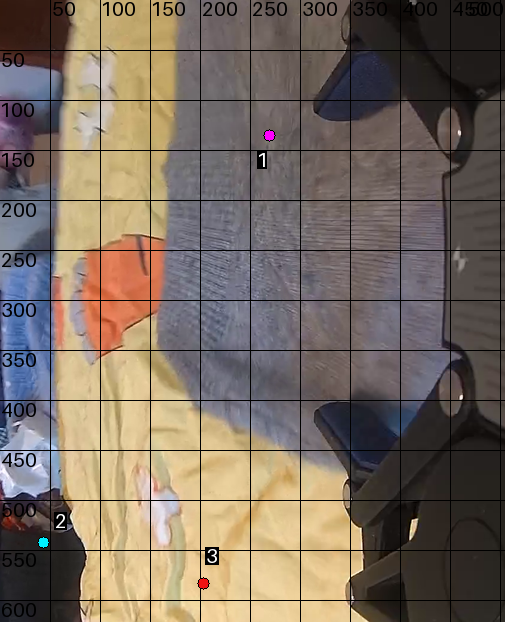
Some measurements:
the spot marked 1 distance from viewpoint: 18.4 cm
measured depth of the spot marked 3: 26.0 cm
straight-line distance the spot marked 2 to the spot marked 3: 40.0 cm
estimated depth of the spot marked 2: 52.5 cm
